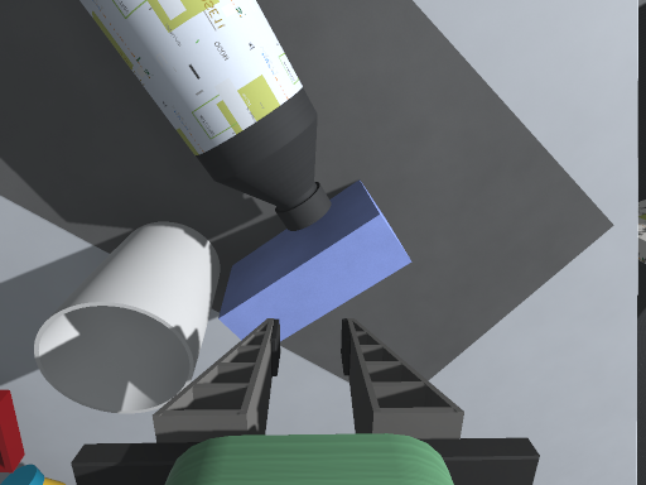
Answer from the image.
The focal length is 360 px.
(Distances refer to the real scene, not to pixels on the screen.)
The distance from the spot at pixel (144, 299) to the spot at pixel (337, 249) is 10 cm.
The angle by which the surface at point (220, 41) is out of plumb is 67 degrees.
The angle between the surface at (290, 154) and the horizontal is 41 degrees.
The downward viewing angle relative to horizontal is 63 degrees.
